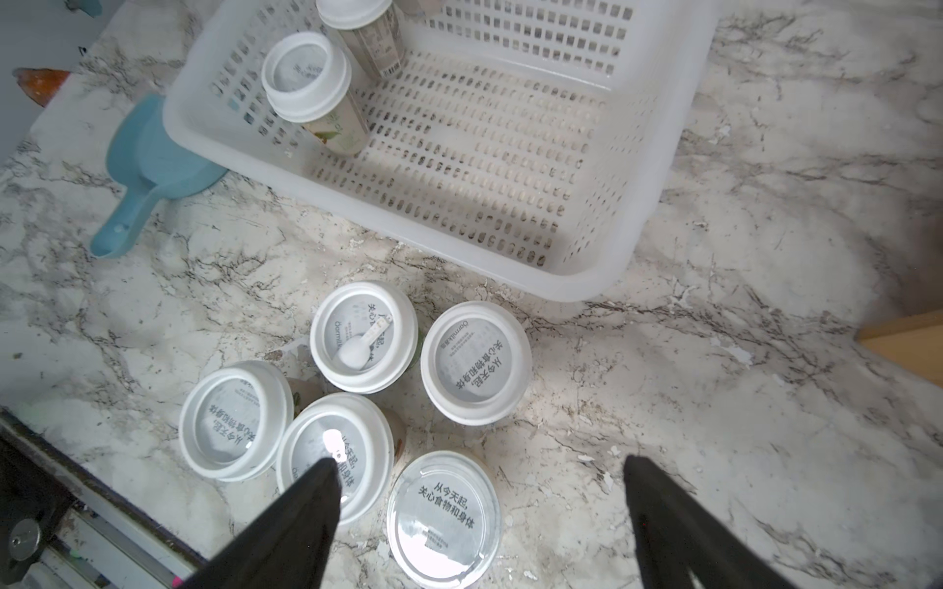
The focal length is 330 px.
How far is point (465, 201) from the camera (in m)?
0.310
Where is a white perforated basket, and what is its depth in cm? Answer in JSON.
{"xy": [525, 121], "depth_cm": 32.2}
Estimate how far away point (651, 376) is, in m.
0.260
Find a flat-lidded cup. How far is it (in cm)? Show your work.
Location: (306, 68)
Edge pixels: (273, 108), (349, 87)
Size in the image = √((349 − 273)² + (108 − 87)²) = 79 px
Actual size ≈ 6.2 cm
Depth = focal length × actual size / size in the image = 330 × 6.2 / 79 = 25.9 cm
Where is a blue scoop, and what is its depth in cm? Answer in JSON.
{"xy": [158, 170], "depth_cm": 36.0}
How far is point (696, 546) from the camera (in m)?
0.068
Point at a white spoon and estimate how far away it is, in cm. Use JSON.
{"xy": [351, 357], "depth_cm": 21.6}
